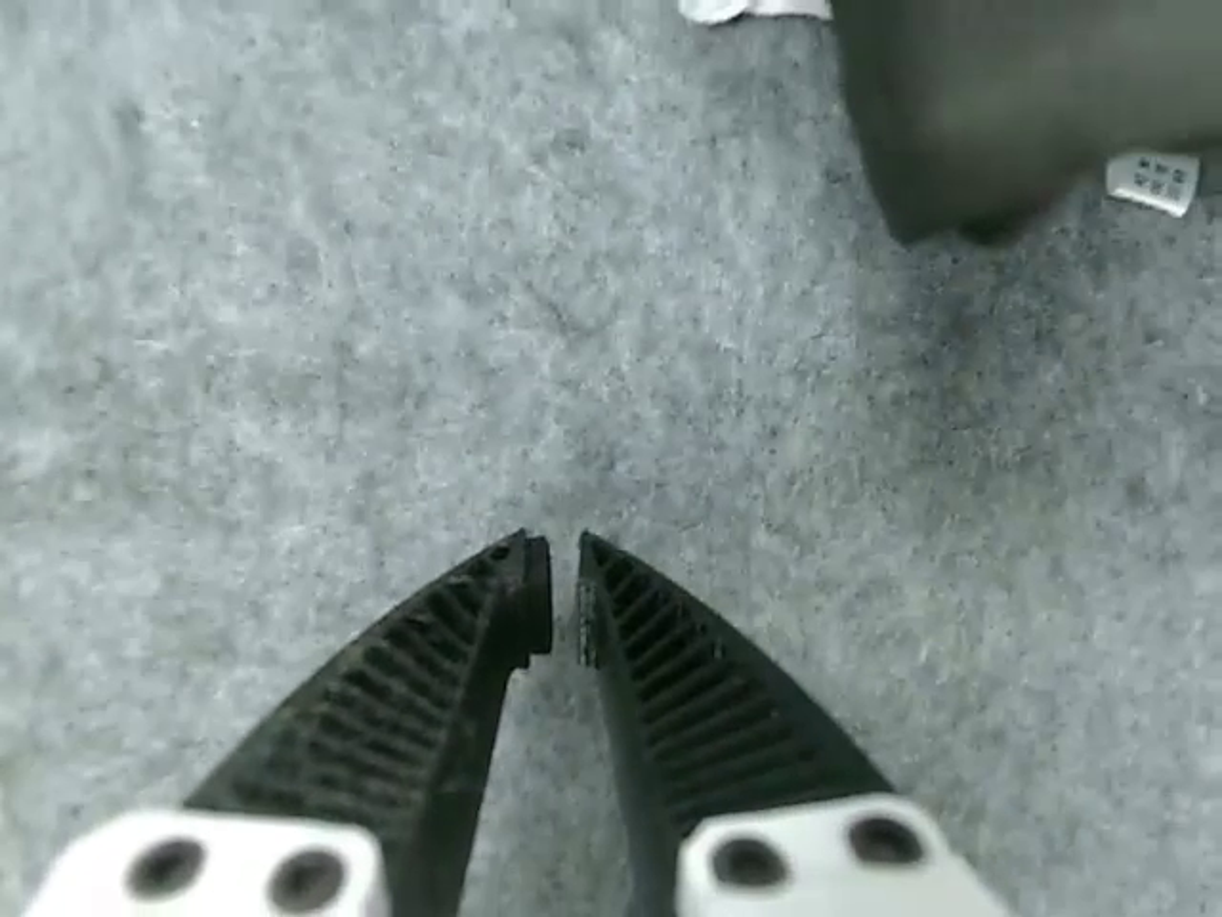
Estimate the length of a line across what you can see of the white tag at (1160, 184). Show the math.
Physical span ≈ 1.6 cm
Edges: (1104, 180), (1197, 187)
Span in the image = √((1197 - 1104)² + (187 - 180)²) = 93 px
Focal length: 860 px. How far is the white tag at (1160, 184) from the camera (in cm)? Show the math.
Depth = focal length × physical span / span in the image = 860 × 1.6 / 93 = 14.8 cm
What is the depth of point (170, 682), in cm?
12.9
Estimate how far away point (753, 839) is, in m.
0.08
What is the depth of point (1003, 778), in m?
0.15
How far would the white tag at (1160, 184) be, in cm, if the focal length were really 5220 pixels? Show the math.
Depth = focal length × physical span / span in the image = 5220 × 1.6 / 93 = 89.8 cm
